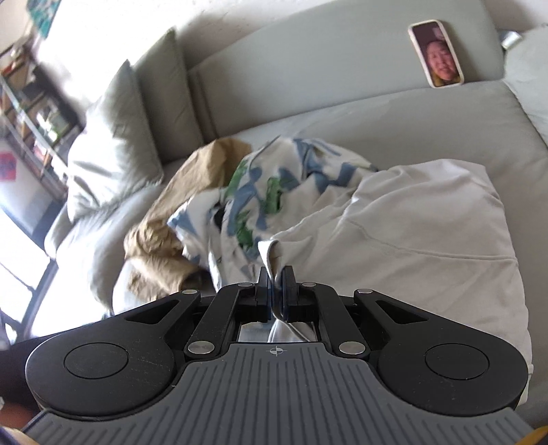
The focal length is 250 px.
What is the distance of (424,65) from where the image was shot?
41.4 cm

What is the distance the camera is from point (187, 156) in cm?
81.9

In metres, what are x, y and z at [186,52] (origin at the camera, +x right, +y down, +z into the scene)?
(-0.352, -0.629, 0.770)

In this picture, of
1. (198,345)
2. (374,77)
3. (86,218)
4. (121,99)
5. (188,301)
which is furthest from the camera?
(86,218)

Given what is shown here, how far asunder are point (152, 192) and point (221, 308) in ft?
2.54

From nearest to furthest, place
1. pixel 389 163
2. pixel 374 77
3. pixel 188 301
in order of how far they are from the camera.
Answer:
pixel 188 301
pixel 389 163
pixel 374 77

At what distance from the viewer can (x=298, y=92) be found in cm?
61.8

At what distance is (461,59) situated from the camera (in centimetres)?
36.1

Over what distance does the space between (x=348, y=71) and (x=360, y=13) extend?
159mm

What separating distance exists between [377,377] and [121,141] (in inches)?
37.06

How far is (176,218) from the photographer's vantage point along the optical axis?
0.30 m

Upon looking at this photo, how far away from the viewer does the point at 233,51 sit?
0.65 meters

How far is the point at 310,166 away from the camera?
0.33 meters

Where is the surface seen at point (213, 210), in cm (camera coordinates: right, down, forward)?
(-8.4, -1.2, 32.1)

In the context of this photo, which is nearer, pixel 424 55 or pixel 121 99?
pixel 424 55

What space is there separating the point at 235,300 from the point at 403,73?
1.952ft

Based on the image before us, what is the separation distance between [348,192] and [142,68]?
2.815ft

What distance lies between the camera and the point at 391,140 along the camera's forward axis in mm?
370

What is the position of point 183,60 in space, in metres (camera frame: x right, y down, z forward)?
(-0.332, -0.547, 0.713)

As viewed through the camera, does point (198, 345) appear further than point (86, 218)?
No

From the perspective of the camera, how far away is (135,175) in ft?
2.50

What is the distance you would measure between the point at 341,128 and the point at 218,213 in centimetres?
29.8

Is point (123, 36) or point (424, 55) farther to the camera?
point (123, 36)
